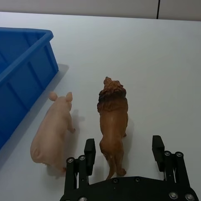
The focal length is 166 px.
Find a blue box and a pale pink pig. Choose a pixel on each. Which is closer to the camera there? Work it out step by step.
Blue box: at (15, 75), depth ≈ 20.4 cm
Pale pink pig: at (53, 132), depth ≈ 16.2 cm
Depths: 16.2 < 20.4
Closer: pale pink pig
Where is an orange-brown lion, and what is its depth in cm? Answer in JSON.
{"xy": [113, 121], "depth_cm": 16.0}
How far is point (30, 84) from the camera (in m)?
0.24
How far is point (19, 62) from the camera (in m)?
0.21
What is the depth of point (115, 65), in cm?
31.6
